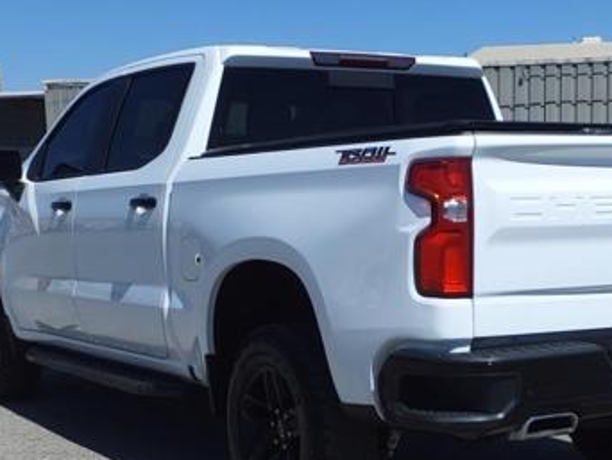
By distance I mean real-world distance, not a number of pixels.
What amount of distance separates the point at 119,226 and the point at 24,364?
7.19 ft

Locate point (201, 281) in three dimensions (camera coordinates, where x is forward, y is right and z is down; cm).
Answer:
(550, -47, 24)

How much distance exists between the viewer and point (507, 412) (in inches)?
163

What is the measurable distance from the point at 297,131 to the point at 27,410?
3039mm

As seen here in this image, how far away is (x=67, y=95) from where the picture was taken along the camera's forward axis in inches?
1163

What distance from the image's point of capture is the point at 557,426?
169 inches

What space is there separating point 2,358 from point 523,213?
476 centimetres

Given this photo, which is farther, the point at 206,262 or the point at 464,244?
the point at 206,262

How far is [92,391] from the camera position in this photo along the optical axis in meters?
8.70

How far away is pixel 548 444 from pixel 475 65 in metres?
2.27

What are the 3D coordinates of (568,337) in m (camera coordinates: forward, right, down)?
(4.36, 0.97, 0.39)

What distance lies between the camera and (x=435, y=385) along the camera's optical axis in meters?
4.21

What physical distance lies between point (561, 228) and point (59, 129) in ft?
13.0

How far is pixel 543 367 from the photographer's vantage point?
4200mm

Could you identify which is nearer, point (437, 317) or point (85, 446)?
point (437, 317)

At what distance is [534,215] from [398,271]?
1.74 feet

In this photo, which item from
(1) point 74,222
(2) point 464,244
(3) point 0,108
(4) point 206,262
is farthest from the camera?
(3) point 0,108

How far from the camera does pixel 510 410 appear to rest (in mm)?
4148

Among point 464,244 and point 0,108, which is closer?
point 464,244

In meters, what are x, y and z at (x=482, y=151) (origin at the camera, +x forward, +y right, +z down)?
(4.17, 0.61, -0.27)

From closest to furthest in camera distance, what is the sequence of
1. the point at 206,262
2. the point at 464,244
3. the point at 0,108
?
the point at 464,244
the point at 206,262
the point at 0,108

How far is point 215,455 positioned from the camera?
6762 millimetres

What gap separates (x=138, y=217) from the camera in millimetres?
6088
